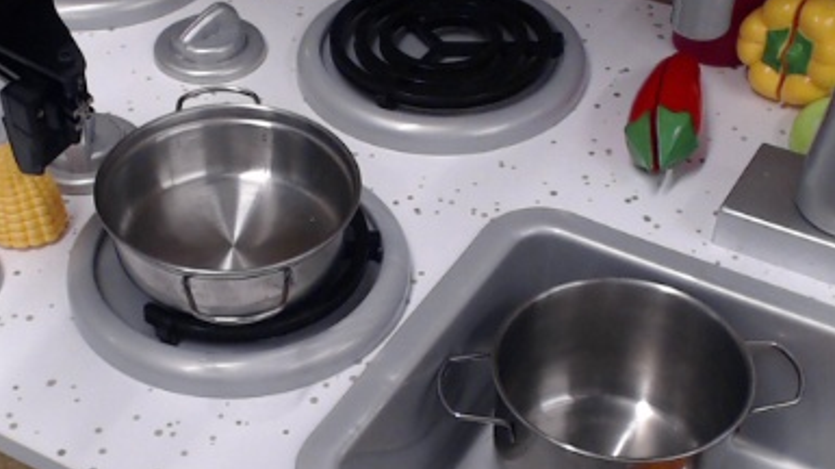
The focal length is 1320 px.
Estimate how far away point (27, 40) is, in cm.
44.1
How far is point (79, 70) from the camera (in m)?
0.438
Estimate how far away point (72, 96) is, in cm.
45.1
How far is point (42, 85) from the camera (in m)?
0.449
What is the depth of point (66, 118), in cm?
45.7
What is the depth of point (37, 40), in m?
0.442
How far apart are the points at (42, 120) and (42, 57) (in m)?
0.027
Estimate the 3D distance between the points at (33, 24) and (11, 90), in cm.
2.3
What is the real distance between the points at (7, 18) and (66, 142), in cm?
6.2
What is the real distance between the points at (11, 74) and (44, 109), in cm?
1.8
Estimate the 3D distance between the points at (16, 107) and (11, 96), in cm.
0.4
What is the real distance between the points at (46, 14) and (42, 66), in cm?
2.3
